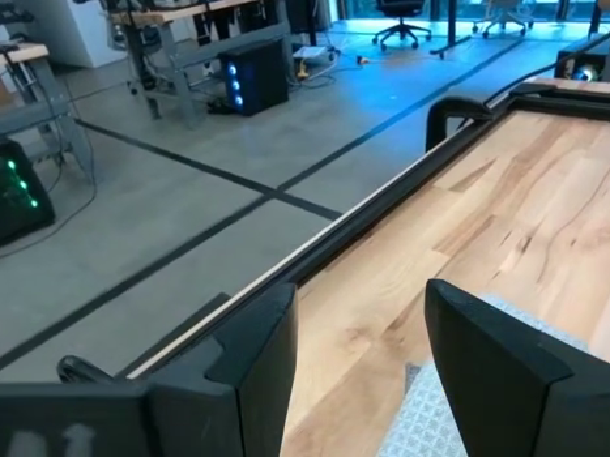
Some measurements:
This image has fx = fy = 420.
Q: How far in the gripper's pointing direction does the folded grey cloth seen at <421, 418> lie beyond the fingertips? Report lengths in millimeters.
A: 97 millimeters
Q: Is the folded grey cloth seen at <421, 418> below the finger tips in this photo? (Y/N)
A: Y
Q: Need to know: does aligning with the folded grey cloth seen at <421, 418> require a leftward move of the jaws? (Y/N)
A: N
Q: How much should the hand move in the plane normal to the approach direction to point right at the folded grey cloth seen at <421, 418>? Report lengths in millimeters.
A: right by 48 millimeters, down by 134 millimeters
